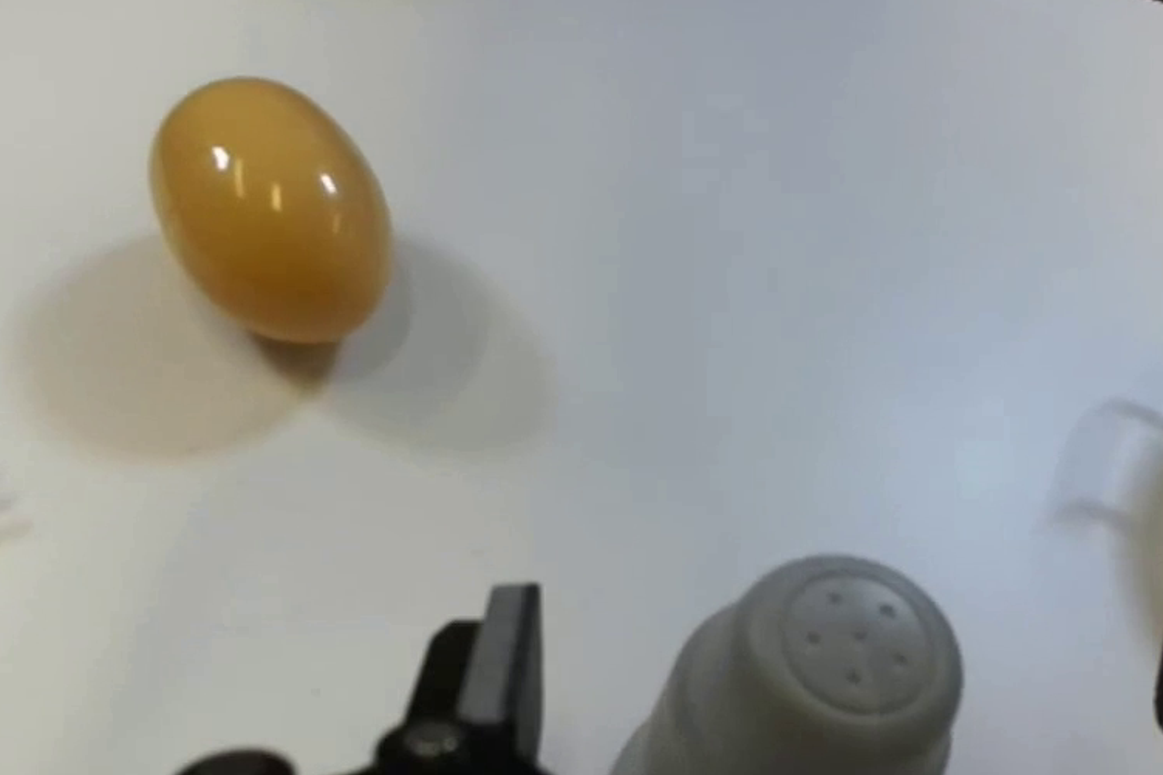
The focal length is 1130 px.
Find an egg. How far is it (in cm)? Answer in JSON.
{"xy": [265, 187], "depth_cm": 21.5}
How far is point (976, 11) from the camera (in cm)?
34.3
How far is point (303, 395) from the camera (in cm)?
23.8
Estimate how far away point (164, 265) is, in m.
0.254
